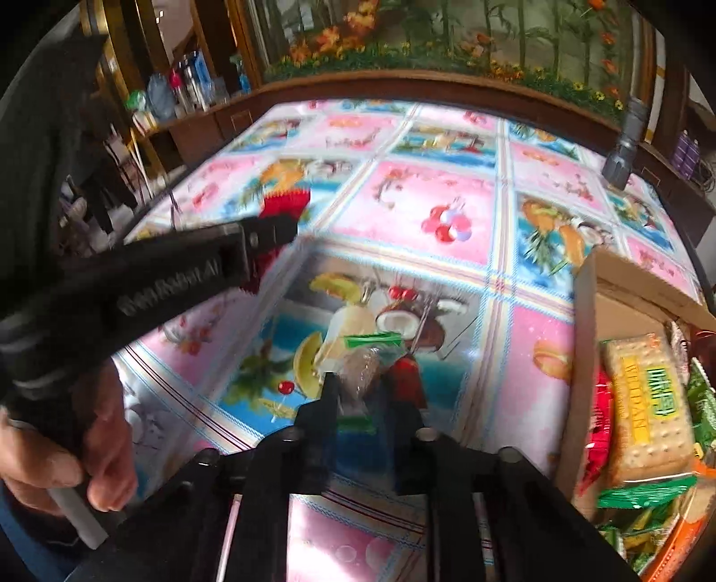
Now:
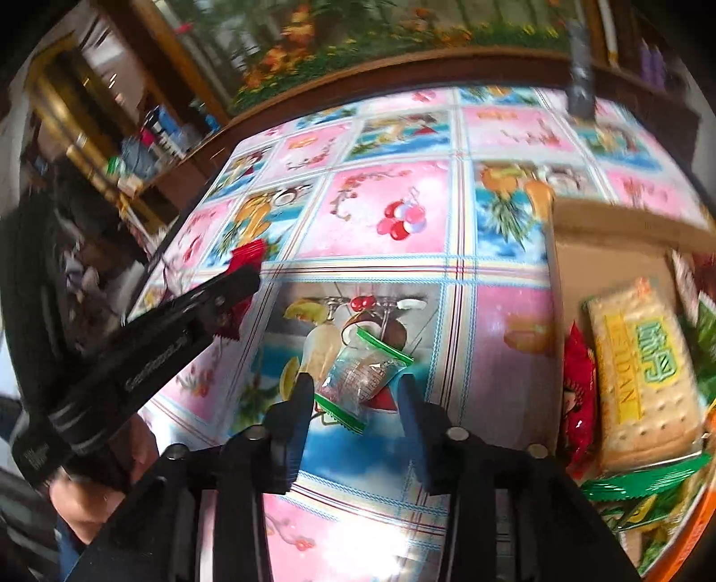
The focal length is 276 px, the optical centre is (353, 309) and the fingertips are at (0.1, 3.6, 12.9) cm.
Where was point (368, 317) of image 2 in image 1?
[406, 309]
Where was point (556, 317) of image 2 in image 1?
[578, 350]
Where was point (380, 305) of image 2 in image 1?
[420, 300]
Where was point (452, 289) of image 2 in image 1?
[492, 303]
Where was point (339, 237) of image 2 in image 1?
[381, 222]
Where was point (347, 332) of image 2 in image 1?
[383, 319]
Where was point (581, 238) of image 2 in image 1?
[605, 288]
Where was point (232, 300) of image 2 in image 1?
[264, 246]
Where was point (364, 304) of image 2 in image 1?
[404, 294]
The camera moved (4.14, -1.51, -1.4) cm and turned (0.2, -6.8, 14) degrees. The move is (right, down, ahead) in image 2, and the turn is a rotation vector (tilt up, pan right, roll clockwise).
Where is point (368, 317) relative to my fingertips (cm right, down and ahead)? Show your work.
Same point in image 1: (406, 309)
Lens distortion: small
Without the rotation = (406, 309) rotated by (-0.2, 6.8, -14) degrees = (439, 293)
Shift in x = 439 - 368 = 71 px
Pixels from centre = 439 - 353 = 86 px
Depth = (focal length * move right - pixels from centre * move ahead) / shift = (276 * 4.14 - 86 * (-1.4)) / 71 = (1142.64 - (-120.4)) / 71 = 1263.04 / 71 = 17.8 cm
Right of the camera = (x - centre x) * depth / focal length = (368 - 353) * 17.8 / 276 = 1.0 cm
Down from the camera = (y - centre y) * depth / focal length = (317 - 309) * 17.8 / 276 = 0.5 cm
From the fingertips = (right, down, depth) - fingertips = (1.0, 0.5, 17.8) - (0.1, 3.6, 12.9) = (0.9, -3.1, 4.9) cm
Between the fingers? no
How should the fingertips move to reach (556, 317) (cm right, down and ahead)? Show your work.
Same point in image 1: (578, 350)
Lens distortion: too large to triangulate
Estimated depth ~ 11.9 cm
Right of the camera ~ 11.0 cm
Down from the camera ~ 0.5 cm
From the fingertips = (right, down, depth) - fingertips = (11.0, 0.5, 11.9) - (0.1, 3.6, 12.9) = (10.9, -3.1, -1.0) cm
Between the fingers? no
